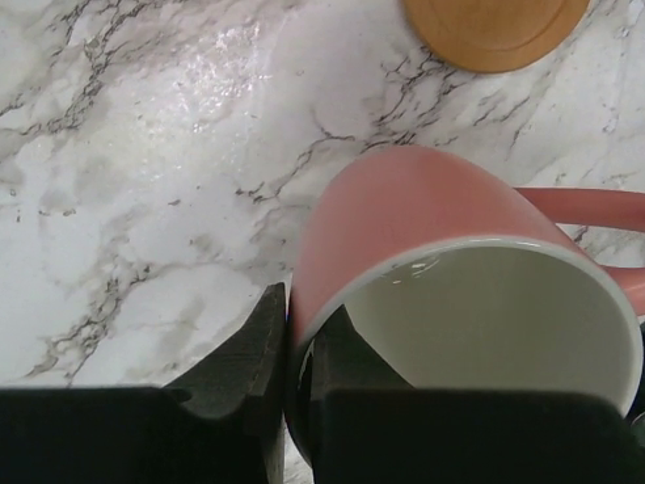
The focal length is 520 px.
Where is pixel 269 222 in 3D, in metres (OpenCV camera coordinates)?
(-0.028, -0.010, 0.269)

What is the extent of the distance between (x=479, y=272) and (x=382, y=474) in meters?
0.160

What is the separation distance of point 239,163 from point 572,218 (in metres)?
0.158

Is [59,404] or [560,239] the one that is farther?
[560,239]

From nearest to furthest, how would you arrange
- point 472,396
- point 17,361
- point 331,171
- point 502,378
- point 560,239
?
point 472,396 → point 560,239 → point 502,378 → point 331,171 → point 17,361

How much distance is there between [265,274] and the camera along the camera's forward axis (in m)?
0.280

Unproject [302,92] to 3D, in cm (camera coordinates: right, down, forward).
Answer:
(-1.0, -7.2, 24.6)

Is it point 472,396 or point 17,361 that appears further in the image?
point 17,361

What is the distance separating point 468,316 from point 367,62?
13.2 centimetres

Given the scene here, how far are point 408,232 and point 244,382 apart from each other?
0.147 feet

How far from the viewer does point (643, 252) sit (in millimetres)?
285

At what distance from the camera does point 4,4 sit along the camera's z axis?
0.227 meters

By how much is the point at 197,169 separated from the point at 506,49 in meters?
0.160

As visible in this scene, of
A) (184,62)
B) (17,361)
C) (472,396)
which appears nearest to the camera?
(472,396)

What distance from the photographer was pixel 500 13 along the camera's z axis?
0.231 metres

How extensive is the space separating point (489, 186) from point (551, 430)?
0.105 meters

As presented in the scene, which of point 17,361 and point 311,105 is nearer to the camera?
point 311,105

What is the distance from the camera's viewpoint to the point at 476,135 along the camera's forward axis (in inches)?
10.13

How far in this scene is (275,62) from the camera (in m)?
0.241

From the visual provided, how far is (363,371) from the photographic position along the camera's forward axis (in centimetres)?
8.5

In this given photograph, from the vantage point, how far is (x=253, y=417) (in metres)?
0.065

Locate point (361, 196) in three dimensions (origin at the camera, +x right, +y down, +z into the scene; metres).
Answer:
(0.010, -0.012, 0.137)

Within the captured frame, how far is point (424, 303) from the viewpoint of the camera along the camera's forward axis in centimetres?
19.0
